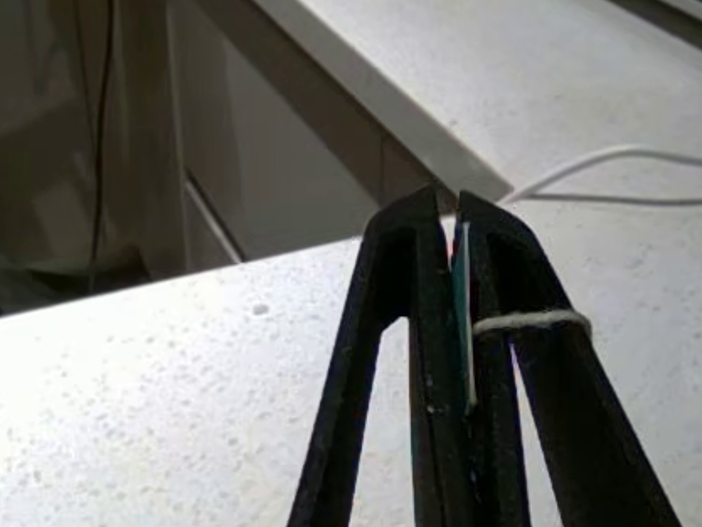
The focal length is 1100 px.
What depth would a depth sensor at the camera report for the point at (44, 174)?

approximately 69.2 inches

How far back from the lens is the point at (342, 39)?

approximately 31.2 inches

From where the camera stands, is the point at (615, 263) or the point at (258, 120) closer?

the point at (615, 263)

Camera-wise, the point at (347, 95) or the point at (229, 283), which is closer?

the point at (229, 283)

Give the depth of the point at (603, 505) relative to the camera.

approximately 3.6 inches

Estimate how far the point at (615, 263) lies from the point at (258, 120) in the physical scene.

approximately 23.8 inches

